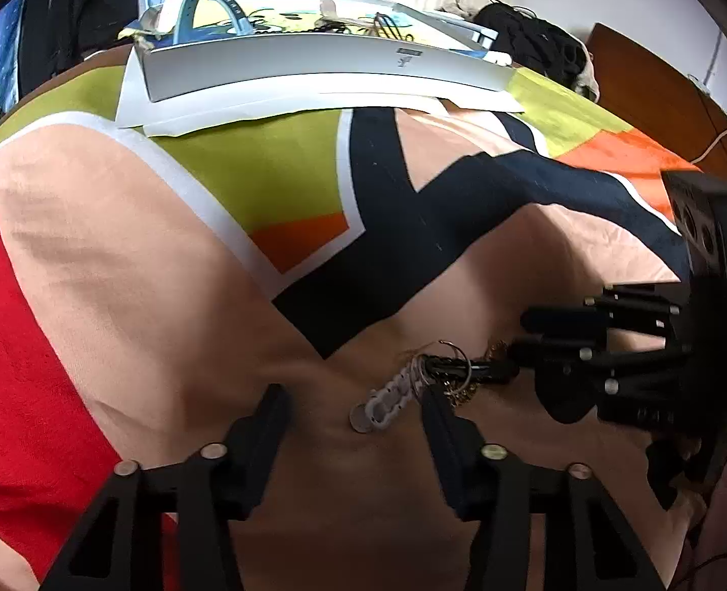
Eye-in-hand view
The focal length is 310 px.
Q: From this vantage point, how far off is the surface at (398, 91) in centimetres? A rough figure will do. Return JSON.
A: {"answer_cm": 19}
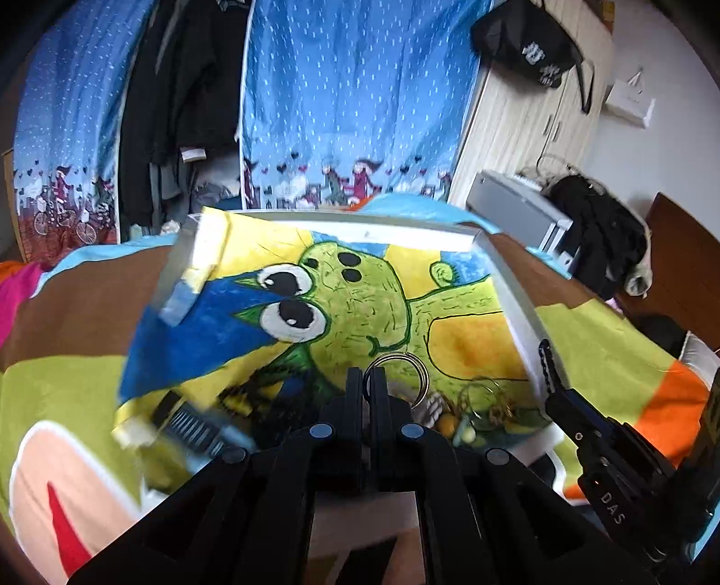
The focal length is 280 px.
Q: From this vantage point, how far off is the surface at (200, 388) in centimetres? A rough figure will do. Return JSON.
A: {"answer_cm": 17}
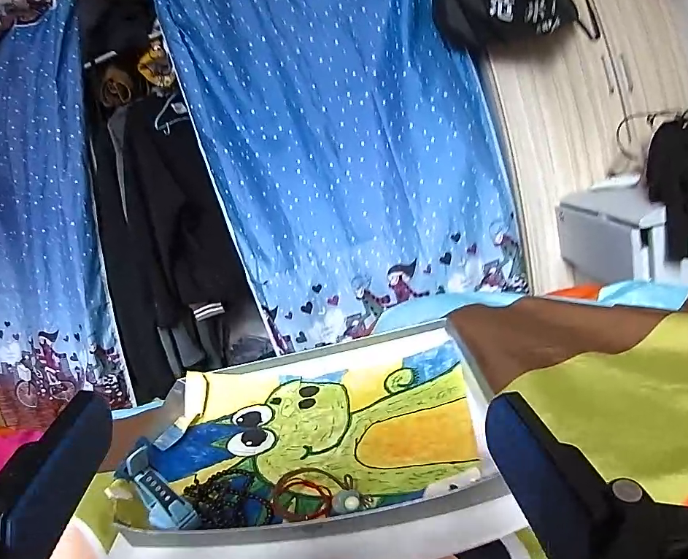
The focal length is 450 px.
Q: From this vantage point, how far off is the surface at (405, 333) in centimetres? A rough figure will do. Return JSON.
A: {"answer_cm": 53}
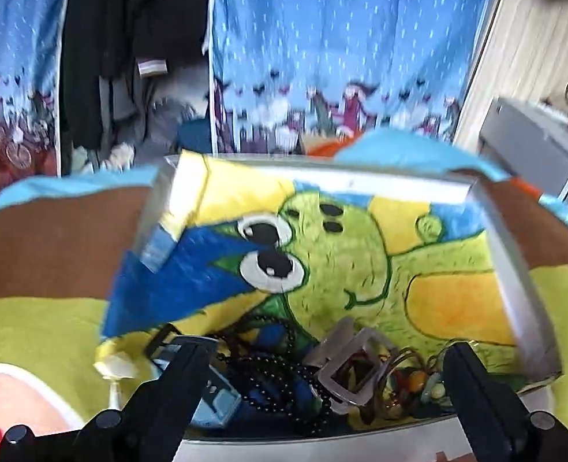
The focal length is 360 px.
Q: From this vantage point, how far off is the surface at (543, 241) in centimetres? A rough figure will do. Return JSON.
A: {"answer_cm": 37}
